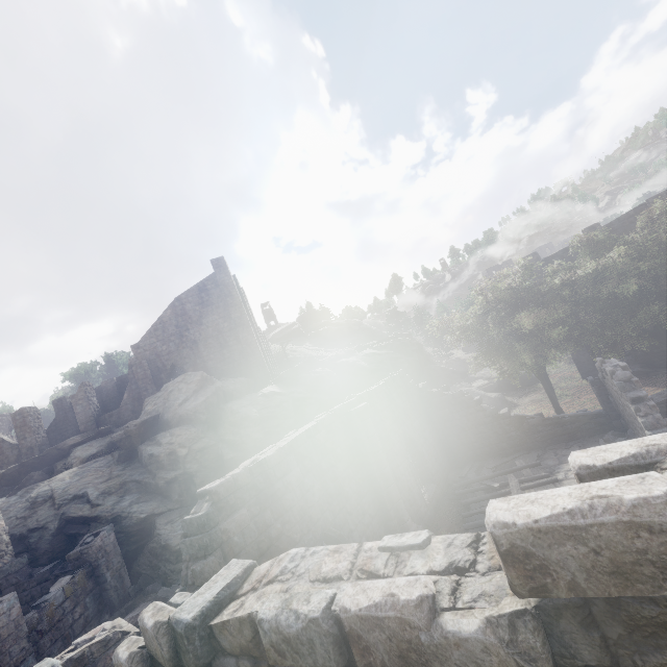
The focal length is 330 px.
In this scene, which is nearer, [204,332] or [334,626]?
[334,626]

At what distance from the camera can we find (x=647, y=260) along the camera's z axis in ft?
62.2

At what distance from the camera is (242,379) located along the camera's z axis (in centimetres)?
2616

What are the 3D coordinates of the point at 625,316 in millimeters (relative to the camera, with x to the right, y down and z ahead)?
(18079, -1063, 20625)

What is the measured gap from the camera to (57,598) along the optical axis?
13016mm

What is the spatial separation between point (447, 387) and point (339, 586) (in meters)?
20.4

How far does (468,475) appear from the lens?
56.1 feet

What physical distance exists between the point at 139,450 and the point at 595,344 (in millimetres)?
30180

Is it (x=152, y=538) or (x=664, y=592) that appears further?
(x=152, y=538)

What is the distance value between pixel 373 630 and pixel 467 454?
68.9ft

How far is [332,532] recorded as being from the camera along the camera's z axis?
397 inches

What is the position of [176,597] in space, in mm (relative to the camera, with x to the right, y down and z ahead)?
(-1889, 3181, 4016)

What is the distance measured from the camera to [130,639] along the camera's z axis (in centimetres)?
372

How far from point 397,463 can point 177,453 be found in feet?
43.1

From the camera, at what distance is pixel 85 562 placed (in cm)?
1502

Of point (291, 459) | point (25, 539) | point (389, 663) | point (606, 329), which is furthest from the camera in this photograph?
point (606, 329)

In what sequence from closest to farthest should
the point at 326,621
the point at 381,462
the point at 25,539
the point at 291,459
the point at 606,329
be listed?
1. the point at 326,621
2. the point at 291,459
3. the point at 381,462
4. the point at 25,539
5. the point at 606,329

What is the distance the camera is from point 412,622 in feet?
6.31

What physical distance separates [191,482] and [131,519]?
10.9 feet

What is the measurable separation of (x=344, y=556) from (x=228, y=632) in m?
1.19

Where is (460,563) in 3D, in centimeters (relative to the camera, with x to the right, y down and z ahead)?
(83, 150, 218)

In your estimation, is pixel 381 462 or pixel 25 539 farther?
pixel 25 539

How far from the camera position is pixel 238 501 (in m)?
7.97
